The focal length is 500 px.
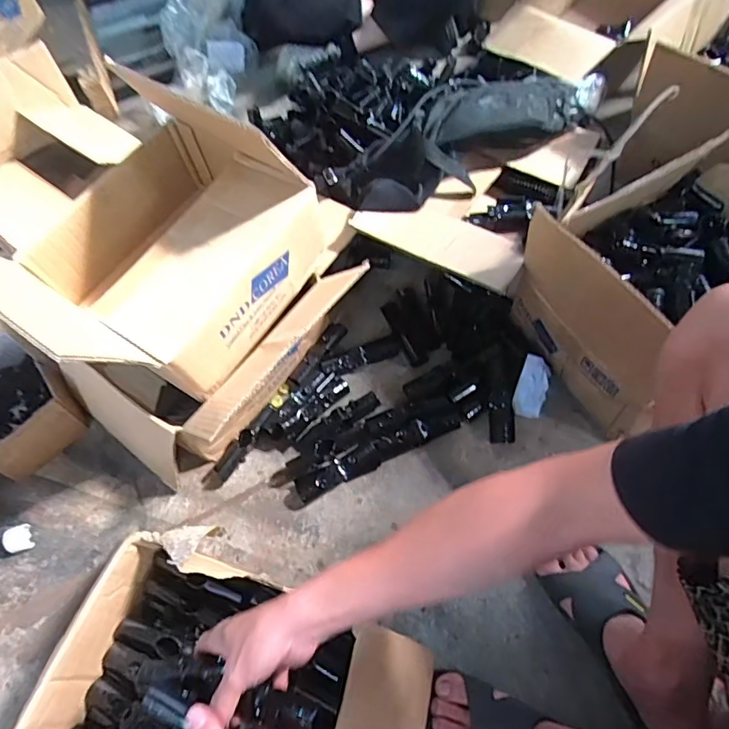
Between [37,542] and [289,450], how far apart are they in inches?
15.10

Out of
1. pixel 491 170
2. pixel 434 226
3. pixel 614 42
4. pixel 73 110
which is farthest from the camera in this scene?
pixel 614 42

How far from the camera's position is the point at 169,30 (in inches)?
49.47

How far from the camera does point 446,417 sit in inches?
30.01

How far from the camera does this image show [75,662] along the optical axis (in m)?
0.56

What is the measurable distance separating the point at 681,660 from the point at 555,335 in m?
0.41

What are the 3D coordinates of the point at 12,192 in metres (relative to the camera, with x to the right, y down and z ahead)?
(-0.672, -0.328, 0.950)

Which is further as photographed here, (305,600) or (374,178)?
(374,178)

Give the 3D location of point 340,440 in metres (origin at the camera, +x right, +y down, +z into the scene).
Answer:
(-0.037, 0.115, 0.758)

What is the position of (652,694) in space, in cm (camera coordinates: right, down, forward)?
(29.5, 33.8, 51.0)

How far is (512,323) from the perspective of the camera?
0.81 m

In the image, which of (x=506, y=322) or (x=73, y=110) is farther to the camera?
(x=73, y=110)

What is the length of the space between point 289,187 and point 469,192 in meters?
0.34

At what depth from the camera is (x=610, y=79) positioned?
111.5cm

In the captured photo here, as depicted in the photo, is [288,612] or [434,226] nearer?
[288,612]

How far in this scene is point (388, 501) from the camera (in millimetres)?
726

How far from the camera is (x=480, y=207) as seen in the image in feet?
2.88

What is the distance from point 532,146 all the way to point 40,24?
1.11 m

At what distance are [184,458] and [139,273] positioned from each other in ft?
0.94

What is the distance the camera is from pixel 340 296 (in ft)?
2.11

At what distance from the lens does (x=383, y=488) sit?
0.73 metres

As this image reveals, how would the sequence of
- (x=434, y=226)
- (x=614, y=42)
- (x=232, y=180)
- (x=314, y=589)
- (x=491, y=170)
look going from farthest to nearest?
(x=614, y=42)
(x=491, y=170)
(x=434, y=226)
(x=232, y=180)
(x=314, y=589)

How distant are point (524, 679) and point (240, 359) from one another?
0.55m
